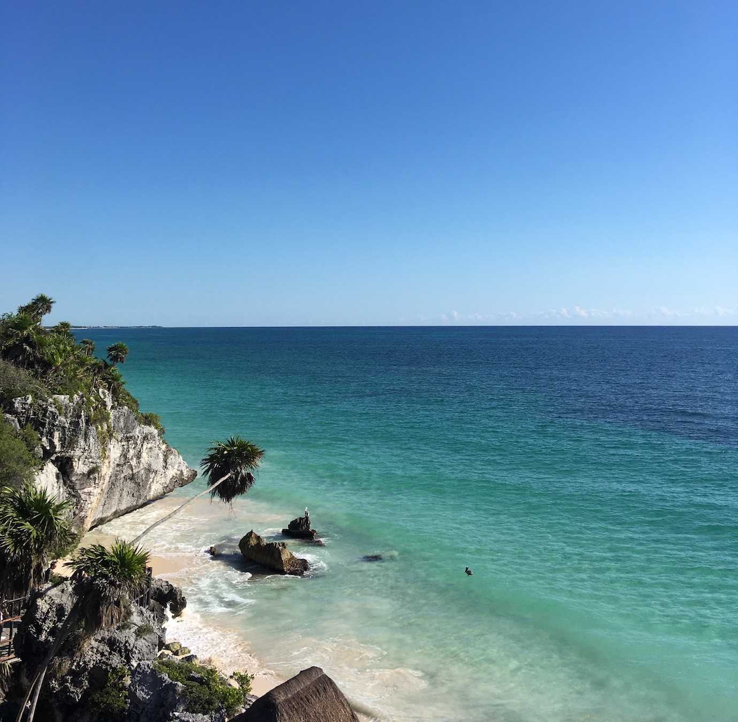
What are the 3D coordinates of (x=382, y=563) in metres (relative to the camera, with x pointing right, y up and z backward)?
(0.80, -12.41, -33.34)

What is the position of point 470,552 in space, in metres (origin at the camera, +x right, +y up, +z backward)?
(6.38, -12.09, -34.22)

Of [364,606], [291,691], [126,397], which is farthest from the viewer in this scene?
[126,397]

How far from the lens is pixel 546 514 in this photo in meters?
39.2

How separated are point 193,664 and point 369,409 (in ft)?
191

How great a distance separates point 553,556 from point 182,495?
29234 mm

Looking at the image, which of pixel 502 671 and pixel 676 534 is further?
pixel 676 534

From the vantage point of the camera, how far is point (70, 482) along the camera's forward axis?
3309 cm

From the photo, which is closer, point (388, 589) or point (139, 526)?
point (388, 589)

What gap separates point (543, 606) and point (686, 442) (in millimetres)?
37699

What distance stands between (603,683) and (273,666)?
45.9 ft

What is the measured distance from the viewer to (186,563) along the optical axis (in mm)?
32719

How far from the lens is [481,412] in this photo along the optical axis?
7506 centimetres

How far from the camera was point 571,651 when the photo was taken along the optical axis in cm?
2498

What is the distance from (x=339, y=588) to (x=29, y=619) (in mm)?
15397

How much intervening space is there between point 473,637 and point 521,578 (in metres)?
6.19

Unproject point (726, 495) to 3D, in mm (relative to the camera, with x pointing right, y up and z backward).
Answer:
(27225, -10263, -41375)

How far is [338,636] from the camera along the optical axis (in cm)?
2578

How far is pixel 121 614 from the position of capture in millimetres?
15992

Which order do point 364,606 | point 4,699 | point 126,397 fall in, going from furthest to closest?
1. point 126,397
2. point 364,606
3. point 4,699

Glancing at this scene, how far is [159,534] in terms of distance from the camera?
36969 millimetres

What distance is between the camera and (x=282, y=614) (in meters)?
27.6

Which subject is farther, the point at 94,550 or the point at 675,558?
the point at 675,558
